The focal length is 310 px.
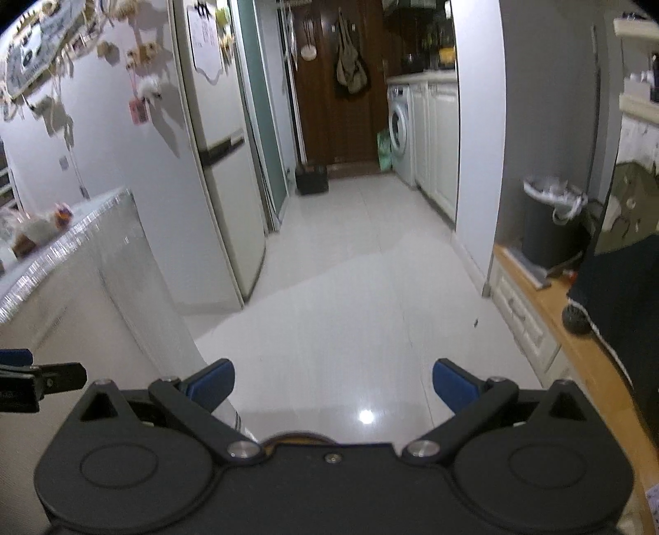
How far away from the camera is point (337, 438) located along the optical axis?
2.661 ft

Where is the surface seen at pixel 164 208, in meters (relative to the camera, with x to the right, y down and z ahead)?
(-0.671, -0.300, 1.030)

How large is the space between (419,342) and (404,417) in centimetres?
31.5

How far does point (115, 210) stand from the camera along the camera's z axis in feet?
1.349

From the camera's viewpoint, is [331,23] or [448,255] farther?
[331,23]

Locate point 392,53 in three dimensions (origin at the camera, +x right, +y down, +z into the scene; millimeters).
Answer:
(537, -2245, 2305)

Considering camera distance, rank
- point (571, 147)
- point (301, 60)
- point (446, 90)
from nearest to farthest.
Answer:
point (571, 147) < point (446, 90) < point (301, 60)

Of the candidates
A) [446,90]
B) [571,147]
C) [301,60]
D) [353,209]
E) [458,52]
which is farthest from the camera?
[301,60]

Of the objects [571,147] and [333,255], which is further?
[333,255]

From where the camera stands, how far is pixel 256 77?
1549 millimetres

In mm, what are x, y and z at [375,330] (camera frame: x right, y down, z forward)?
(144, 171, 1153)

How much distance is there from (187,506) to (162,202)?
1.227m

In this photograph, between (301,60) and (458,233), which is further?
(301,60)

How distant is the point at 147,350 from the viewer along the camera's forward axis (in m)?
0.483

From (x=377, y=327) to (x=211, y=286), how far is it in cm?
71.8

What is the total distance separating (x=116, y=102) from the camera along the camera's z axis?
0.750m

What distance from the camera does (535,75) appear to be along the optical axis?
67.1 centimetres

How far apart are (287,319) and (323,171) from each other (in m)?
1.523

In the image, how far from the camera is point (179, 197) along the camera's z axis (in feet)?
3.323

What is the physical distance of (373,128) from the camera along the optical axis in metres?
2.746

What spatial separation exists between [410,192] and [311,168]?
0.830 m

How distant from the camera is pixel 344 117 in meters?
2.675

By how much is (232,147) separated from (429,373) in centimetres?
121.7
